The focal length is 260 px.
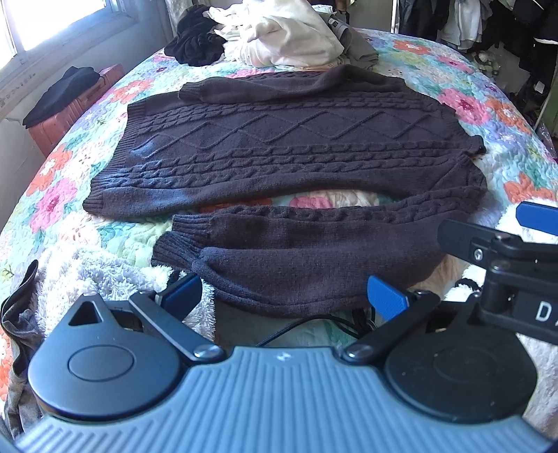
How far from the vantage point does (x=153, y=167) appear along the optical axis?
0.419 meters

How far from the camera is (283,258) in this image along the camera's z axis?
282 millimetres

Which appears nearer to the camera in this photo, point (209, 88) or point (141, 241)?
point (141, 241)

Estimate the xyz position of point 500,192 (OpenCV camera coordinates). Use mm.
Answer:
(406, -44, 358)

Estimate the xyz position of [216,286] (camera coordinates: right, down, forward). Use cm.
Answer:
(-7.0, 7.5, 26.5)

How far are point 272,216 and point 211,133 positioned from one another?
9.25 inches

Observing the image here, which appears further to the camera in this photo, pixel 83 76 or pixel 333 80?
pixel 83 76

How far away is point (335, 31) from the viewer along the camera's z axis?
1.786 ft

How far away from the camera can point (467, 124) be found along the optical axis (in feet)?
1.552

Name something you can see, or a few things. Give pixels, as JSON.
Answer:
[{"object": "dark brown cable-knit sweater", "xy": [289, 146]}]

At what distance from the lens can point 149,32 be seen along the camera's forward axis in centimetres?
119.3

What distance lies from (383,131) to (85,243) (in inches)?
21.75

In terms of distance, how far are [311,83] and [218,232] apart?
405 mm

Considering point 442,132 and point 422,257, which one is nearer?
point 422,257

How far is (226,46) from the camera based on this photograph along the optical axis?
75.0 centimetres

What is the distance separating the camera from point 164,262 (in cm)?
28.1

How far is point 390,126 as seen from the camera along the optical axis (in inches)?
17.70
